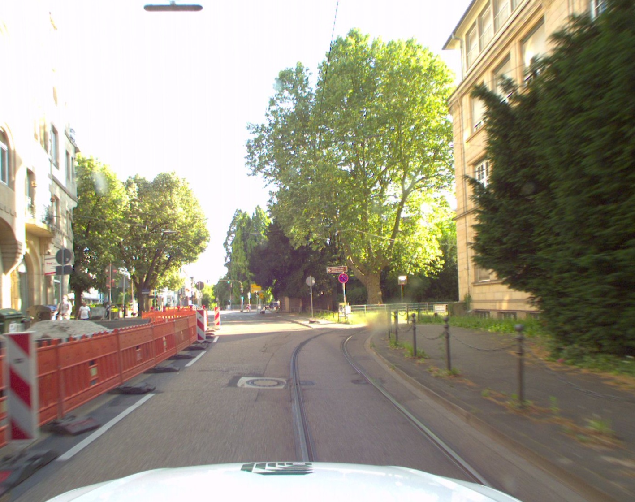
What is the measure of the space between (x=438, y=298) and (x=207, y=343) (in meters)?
31.1

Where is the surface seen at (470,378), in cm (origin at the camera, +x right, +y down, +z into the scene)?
(258, 219, 760)

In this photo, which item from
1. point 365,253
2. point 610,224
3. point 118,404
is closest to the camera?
point 118,404

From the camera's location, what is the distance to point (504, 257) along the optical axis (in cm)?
1032

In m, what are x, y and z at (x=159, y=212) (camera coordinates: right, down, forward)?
(-18.26, -4.30, 48.81)

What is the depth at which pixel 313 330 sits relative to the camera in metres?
22.0

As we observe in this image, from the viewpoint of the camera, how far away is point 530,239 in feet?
31.1

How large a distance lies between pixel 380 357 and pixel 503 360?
9.52ft

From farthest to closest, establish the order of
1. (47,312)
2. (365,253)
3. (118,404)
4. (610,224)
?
(365,253) > (47,312) > (610,224) > (118,404)

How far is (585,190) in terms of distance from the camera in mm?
7401

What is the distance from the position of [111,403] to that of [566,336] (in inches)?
334

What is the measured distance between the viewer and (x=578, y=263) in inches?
288

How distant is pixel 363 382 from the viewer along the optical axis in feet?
26.6

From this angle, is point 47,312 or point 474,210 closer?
point 474,210

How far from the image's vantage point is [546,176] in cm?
872

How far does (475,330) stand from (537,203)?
30.3ft

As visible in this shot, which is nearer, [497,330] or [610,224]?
[610,224]

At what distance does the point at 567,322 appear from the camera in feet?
28.6

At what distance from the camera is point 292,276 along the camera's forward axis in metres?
45.3

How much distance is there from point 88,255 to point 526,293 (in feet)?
115

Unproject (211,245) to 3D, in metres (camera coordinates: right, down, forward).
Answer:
(-14.01, -0.62, 55.78)

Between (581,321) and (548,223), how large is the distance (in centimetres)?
181

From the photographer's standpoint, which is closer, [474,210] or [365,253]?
[474,210]
